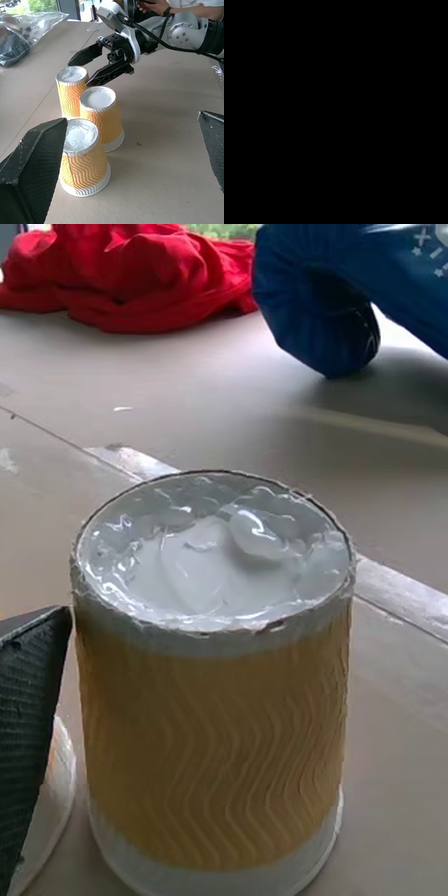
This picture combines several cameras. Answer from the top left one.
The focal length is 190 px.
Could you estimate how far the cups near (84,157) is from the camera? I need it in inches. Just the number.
8.1
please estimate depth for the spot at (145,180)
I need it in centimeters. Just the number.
25.8
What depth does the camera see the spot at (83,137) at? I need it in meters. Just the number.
0.216
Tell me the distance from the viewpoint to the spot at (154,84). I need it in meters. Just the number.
0.421
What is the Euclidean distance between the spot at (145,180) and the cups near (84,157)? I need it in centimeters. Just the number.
10.2
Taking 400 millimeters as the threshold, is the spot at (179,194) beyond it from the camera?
no
